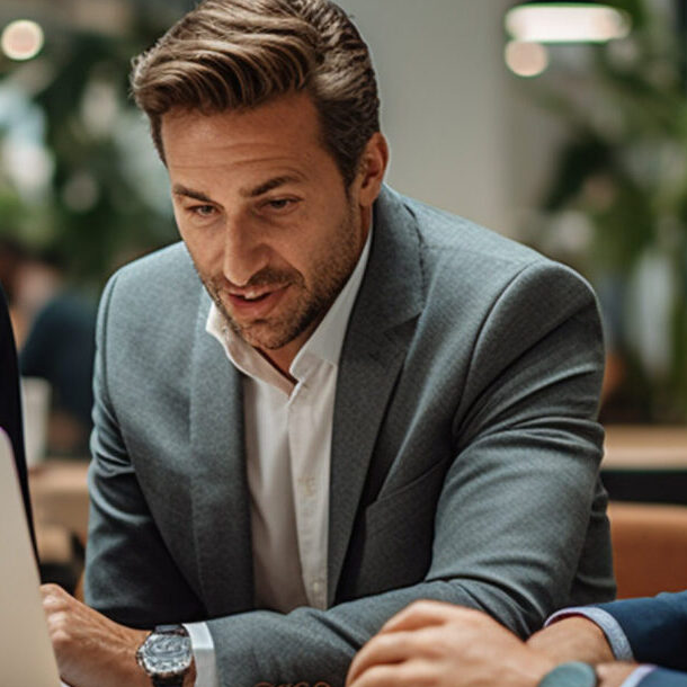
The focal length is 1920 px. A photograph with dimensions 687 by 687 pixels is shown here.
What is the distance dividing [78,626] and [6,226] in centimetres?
736

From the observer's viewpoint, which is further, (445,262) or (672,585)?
(672,585)

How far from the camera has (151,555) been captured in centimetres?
220

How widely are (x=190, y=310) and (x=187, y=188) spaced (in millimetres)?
243

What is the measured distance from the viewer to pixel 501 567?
1.88 m

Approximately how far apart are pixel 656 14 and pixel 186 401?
6605 mm

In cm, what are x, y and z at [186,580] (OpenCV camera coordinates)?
(-18, 27, 220)

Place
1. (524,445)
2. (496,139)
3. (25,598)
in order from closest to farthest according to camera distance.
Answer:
(25,598)
(524,445)
(496,139)

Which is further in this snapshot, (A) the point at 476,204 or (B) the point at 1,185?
(B) the point at 1,185

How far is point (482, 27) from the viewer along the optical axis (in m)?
6.66

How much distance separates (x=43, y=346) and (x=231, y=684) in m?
5.10

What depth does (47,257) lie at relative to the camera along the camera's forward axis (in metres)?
8.57

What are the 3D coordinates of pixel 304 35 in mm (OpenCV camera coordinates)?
(-42, -334, 2077)

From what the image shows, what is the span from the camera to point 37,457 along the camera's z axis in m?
4.67

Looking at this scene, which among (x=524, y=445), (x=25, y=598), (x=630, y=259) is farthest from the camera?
(x=630, y=259)

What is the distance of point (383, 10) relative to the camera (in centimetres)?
673

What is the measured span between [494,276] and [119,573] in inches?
21.6

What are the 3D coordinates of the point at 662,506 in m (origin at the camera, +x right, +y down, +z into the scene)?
(0.57, 0.29, 3.43)

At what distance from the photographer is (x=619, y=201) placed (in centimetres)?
842

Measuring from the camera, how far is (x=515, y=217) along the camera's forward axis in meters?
7.90

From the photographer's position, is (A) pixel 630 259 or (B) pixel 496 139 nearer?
(B) pixel 496 139

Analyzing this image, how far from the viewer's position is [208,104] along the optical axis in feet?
6.62

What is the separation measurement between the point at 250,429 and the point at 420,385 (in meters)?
0.23
